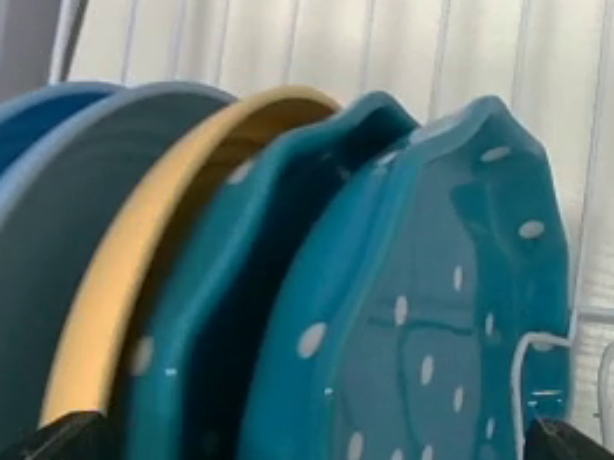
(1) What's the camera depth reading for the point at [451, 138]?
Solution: 0.202 metres
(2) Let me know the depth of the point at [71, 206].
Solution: 0.210 metres
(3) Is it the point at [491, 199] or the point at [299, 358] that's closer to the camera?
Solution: the point at [299, 358]
